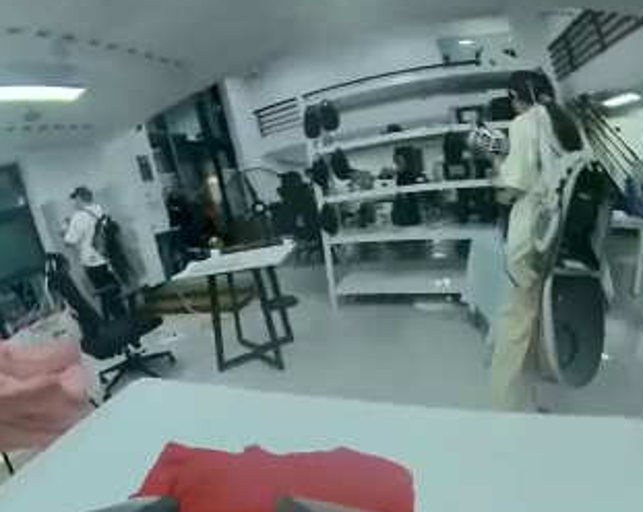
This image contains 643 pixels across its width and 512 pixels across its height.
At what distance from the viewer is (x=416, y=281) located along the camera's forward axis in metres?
2.992

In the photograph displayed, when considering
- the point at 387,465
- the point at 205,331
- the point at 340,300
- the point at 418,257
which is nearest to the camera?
the point at 387,465

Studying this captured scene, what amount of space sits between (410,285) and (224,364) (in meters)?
1.800

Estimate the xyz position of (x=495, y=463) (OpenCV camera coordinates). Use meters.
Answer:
(0.192, 0.193, 0.272)

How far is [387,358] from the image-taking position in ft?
6.616

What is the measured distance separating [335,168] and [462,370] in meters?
1.810

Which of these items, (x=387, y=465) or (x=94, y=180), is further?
(x=94, y=180)

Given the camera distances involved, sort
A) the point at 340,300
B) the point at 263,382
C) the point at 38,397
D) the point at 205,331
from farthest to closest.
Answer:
the point at 340,300 > the point at 205,331 > the point at 263,382 > the point at 38,397

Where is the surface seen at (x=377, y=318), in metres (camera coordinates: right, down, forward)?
(0.480, 0.512, 2.678)

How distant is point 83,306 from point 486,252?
256.2 cm

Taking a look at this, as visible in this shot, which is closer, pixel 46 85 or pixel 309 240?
pixel 46 85

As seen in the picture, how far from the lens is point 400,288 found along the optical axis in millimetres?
2900

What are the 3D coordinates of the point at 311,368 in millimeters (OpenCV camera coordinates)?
(-45, 720, 1962)

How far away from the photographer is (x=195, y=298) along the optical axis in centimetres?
370.9

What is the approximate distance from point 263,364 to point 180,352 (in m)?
0.858

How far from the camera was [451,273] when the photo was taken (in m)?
3.087

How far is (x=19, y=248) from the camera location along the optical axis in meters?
2.908

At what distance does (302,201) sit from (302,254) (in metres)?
0.756

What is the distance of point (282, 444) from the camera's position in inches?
12.46

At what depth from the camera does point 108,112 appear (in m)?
3.408

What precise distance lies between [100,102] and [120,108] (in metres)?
0.343

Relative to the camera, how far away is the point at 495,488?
24.1 centimetres
